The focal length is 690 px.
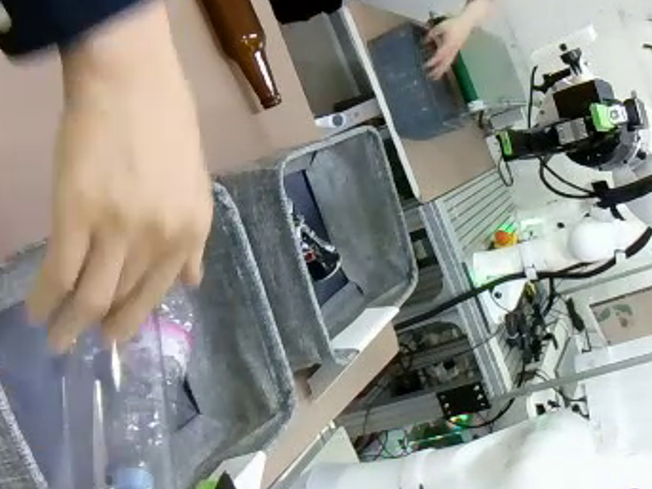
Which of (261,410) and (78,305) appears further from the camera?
(261,410)

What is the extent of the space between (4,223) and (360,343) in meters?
0.376

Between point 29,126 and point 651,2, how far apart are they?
2448 millimetres

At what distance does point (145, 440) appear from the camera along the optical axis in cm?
53.7

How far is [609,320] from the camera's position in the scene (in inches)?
76.40

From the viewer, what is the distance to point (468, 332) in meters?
1.567

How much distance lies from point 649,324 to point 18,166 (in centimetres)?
181.9

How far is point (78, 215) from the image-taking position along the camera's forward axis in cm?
32.4

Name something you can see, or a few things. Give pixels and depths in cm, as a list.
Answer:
- CAN basket [346,217]: 83.3 cm

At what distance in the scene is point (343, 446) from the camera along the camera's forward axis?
0.971 meters

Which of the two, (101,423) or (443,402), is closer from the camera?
(101,423)

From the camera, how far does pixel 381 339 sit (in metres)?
0.894

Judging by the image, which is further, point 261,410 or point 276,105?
point 276,105

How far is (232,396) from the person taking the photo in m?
0.595

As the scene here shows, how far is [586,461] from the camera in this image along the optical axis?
0.687 metres

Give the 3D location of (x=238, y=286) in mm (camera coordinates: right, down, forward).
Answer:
(-73, 34, 574)

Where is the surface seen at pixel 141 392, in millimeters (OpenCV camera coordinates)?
(-154, 119, 548)

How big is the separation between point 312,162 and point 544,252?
940 mm
